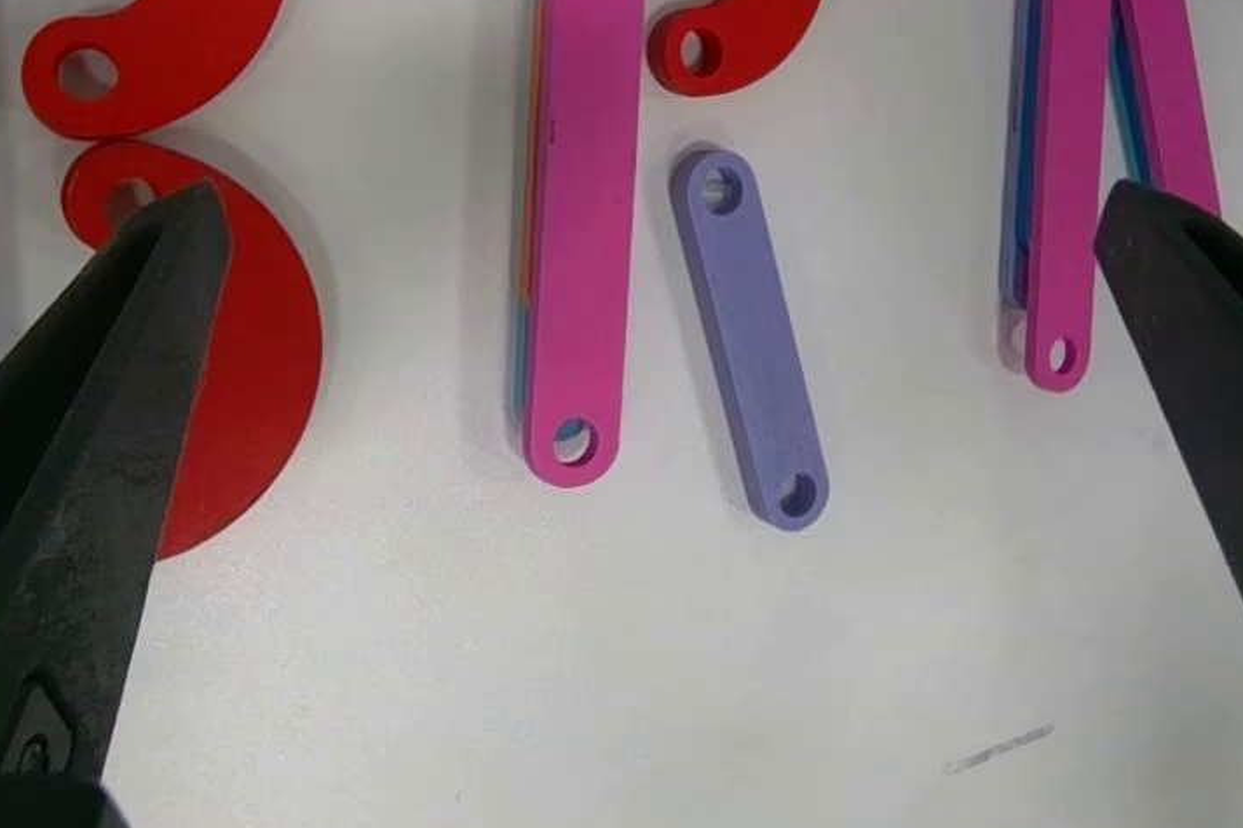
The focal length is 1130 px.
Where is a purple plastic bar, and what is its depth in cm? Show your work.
Position in the image: (713, 183)
Opposite edges: (704, 151), (799, 529)
Span in the image = √((799 − 704)² + (529 − 151)²) = 390 px
True span ≈ 8.7 cm
Depth = focal length × true span / span in the image = 1130 × 8.7 / 390 = 25.2 cm
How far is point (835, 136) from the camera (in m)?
0.256
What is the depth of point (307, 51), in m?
0.202
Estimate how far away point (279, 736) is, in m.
0.210
